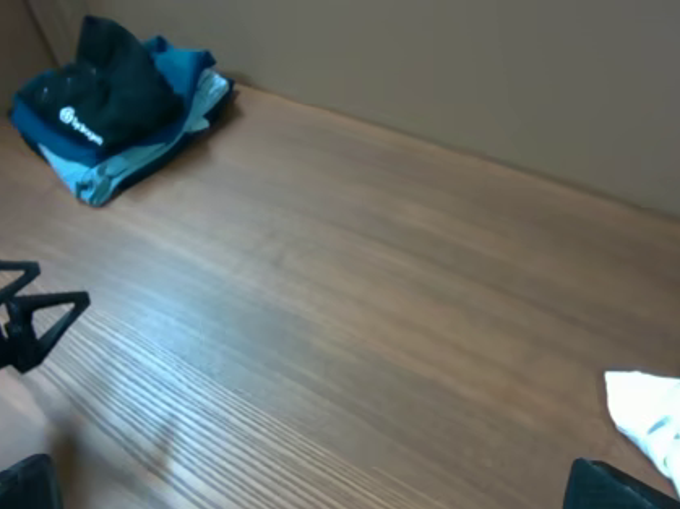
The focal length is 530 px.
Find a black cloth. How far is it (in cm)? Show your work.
Location: (107, 99)
Edge pixels: (68, 138), (147, 50)
Span in the image = sqrt((147 - 68)^2 + (138 - 50)^2) = 118 px
True span ≈ 17.9 cm
Distance = focal length * true span / span in the image = 530 * 17.9 / 118 = 80.4 cm
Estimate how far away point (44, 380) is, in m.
0.620
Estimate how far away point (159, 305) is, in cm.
67.5
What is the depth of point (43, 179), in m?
0.843
